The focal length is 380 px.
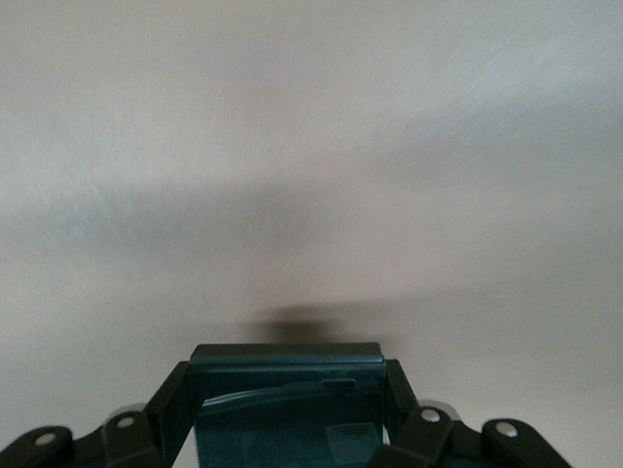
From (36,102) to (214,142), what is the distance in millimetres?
82

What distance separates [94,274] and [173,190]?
0.059 metres

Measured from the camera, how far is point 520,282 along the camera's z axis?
0.177 meters

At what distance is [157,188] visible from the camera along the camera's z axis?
0.173m

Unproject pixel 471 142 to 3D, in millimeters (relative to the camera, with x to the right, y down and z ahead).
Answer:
(69, -41, 165)

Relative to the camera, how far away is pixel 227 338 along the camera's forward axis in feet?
0.616

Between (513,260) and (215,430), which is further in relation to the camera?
(513,260)

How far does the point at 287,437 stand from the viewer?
13.7 centimetres

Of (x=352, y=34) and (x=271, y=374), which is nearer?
(x=271, y=374)

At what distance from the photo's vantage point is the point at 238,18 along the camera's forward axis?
0.157m

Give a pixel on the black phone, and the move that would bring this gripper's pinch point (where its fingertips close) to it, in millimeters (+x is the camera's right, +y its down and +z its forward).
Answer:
(284, 374), offset (0, -10, -30)

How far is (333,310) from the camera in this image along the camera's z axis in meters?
0.183

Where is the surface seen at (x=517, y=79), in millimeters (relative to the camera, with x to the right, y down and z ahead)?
(87, -66, 159)

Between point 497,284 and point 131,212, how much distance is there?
0.576 ft

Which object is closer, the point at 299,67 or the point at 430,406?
the point at 430,406

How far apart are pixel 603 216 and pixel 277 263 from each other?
0.493 feet

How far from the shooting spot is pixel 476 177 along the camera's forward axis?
0.168 metres

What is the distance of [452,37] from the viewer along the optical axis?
0.157 metres
